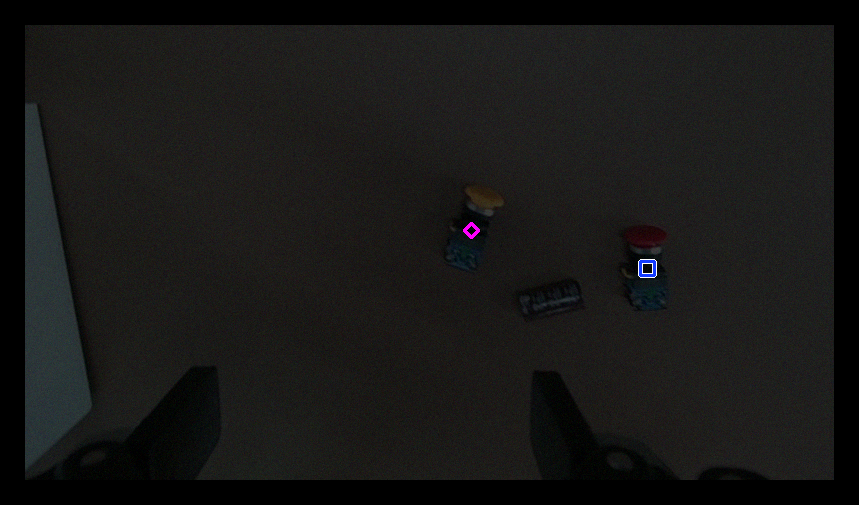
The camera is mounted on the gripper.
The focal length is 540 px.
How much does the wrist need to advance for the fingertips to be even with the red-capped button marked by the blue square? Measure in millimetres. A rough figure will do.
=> 342
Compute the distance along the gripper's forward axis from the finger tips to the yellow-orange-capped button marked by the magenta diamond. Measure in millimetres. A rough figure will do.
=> 356
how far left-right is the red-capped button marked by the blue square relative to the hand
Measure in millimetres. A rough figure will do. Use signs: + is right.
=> 236
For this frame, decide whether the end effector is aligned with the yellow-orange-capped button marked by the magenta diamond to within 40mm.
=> No
